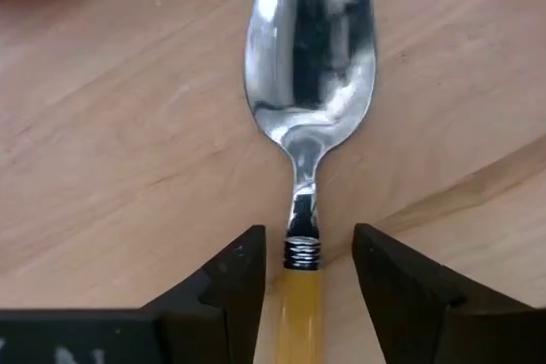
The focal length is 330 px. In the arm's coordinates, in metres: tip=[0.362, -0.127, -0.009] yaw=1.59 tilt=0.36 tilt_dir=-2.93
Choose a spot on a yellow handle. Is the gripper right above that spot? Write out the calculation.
Yellow handle: at (300, 323)
Where the gripper would land: (309, 242)
Gap right in the image ≈ -0.004 m
Gap up in the image ≈ -0.027 m
Image right, in the arm's axes = (cos(yaw), sin(yaw)) = (cos(1.59), sin(1.59)) = (-0.019, 1.000)
Image up, in the arm's axes = (-sin(yaw), cos(yaw)) = (-1.000, -0.019)
Move = gap right × image right + gap up × image up = -0.004 × (-0.019, 1.000) + (-0.027) × (-1.000, -0.019) = (0.027, -0.003) m
Goal = tip + move = (0.362, -0.127) + (0.027, -0.003) = (0.389, -0.130) m
Distance to move = √(0.027² + (-0.003)²) = 0.027 m
Lined up (within 0.02 m)? 0.027 ≥ 0.02, so no
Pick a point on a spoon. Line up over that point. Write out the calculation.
Spoon: at (309, 41)
Where the gripper would land: (309, 242)
Gap right in the image ≈ 0.000 m
Gap up in the image ≈ 0.067 m
Image right, in the arm's axes = (cos(yaw), sin(yaw)) = (cos(1.59), sin(1.59)) = (-0.019, 1.000)
Image up, in the arm's axes = (-sin(yaw), cos(yaw)) = (-1.000, -0.019)
Move = gap right × image right + gap up × image up = 0.000 × (-0.019, 1.000) + 0.067 × (-1.000, -0.019) = (-0.067, -0.001) m
Goal = tip + move = (0.362, -0.127) + (-0.067, -0.001) = (0.295, -0.128) m
Distance to move = √((-0.067)² + (-0.001)²) = 0.067 m
Lined up before the move (within 0.02 m)? 0.067 ≥ 0.02, so no
